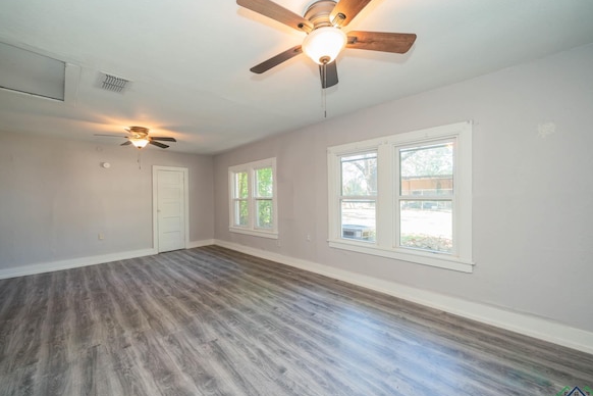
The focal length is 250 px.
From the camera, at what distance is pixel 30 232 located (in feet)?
14.1

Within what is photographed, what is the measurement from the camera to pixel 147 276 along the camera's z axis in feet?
13.7

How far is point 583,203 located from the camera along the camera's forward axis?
2241mm

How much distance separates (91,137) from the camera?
179 inches

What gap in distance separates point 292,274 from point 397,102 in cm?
308

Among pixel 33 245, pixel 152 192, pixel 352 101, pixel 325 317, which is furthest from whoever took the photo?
pixel 152 192

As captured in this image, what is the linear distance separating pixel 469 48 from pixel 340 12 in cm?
149

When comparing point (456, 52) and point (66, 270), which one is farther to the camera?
point (66, 270)

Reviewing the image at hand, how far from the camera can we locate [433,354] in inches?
84.0

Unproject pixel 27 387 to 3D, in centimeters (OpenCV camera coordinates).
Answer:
(-195, 136, 169)

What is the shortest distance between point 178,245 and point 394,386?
5.90 meters

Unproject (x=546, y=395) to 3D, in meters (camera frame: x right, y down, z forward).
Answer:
(1.66, 1.31, 1.74)

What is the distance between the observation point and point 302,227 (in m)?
4.58

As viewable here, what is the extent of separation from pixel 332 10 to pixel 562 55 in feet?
7.64

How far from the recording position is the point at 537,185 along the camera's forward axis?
242 cm

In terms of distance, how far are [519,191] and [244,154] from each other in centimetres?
494

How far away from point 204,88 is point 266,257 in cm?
366

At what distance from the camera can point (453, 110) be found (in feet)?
9.44

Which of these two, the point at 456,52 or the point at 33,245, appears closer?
the point at 456,52

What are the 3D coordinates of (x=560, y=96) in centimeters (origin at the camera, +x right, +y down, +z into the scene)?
(236, -91, 231)

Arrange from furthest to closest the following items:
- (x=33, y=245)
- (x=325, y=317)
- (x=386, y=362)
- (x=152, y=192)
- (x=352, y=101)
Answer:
(x=152, y=192) → (x=33, y=245) → (x=352, y=101) → (x=325, y=317) → (x=386, y=362)

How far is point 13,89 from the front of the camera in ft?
8.41
